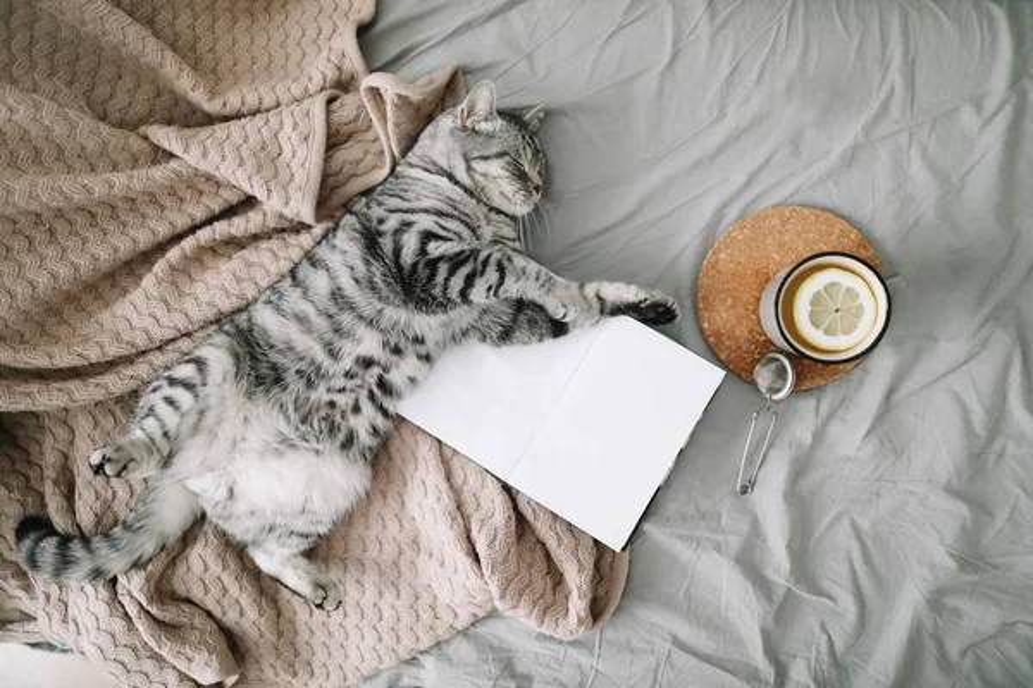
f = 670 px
> If you stretched a string from the round woven coaster seen at <751, 277> straight to the cat seen at <338, 360>, how long would it be (mm)? A rough figure will do.
397
> Need depth of the cup of tea seen at <827, 308> from the camera. Answer in mm. A rough figure will do.
573
> Is the open book more than 1000 mm from where the picture was taken? Yes or no?
No.
> Find the distance between the round woven coaster and the camera. Answer in mm. A rough figure will do.
630
